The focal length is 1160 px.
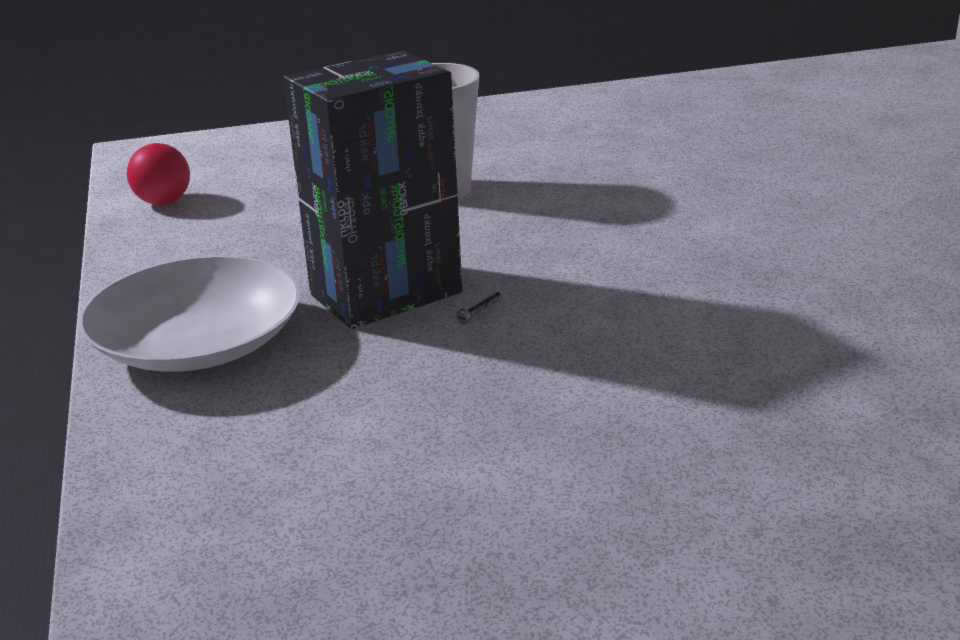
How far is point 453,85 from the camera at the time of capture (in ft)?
3.512

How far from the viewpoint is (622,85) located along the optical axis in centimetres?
133.9

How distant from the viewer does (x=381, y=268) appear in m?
0.854

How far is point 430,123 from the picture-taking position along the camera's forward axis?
0.828 meters

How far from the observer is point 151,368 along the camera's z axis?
786 millimetres

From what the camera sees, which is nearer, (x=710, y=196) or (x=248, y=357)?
(x=248, y=357)

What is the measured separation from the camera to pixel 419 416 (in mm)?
758

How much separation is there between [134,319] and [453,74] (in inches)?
14.95

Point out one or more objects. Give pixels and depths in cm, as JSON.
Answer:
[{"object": "ball", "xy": [158, 174], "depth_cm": 104.7}, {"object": "box", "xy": [376, 184], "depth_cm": 82.3}]

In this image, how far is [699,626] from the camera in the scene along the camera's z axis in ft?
1.914

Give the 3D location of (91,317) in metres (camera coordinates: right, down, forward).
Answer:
(-0.280, -0.002, 0.839)

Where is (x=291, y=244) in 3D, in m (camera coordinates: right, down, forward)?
(-0.161, -0.065, 0.996)

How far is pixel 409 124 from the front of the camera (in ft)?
2.686

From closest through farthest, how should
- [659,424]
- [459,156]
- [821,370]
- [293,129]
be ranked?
[659,424] < [821,370] < [293,129] < [459,156]

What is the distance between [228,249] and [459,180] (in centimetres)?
21.7

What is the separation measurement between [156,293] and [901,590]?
57.1 centimetres

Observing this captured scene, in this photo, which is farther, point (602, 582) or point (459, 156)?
point (459, 156)

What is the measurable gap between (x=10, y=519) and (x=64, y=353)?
1.711 feet
